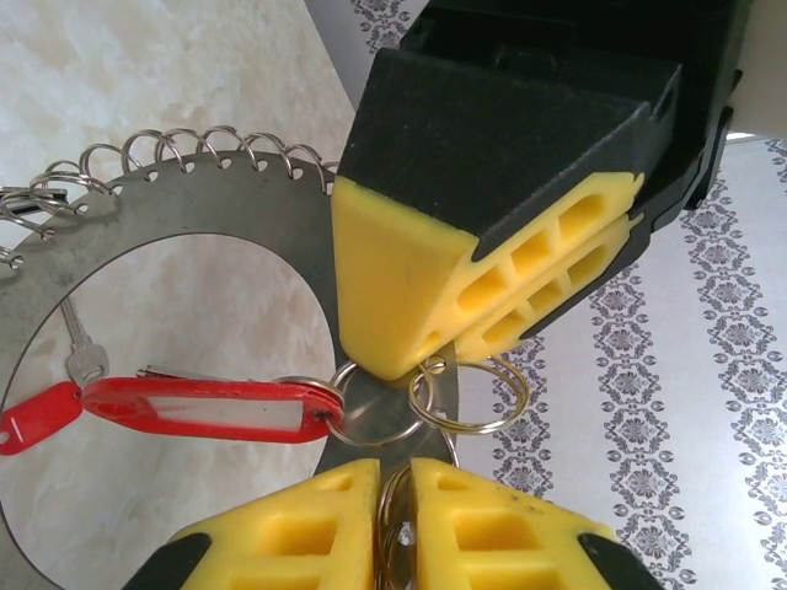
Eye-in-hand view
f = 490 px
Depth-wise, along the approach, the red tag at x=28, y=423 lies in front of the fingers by 11.8 cm.
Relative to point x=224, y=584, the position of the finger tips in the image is higher.
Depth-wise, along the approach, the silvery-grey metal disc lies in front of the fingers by 6.7 cm.
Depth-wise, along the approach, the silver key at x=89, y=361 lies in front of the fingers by 16.2 cm.
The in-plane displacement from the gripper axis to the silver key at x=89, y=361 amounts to 17.3 cm to the left and 7.8 cm down.
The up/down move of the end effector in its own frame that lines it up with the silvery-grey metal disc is 3.6 cm up.
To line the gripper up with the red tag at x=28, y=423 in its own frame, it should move 18.0 cm to the left and 8.5 cm down.
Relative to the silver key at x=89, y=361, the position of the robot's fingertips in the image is lower.
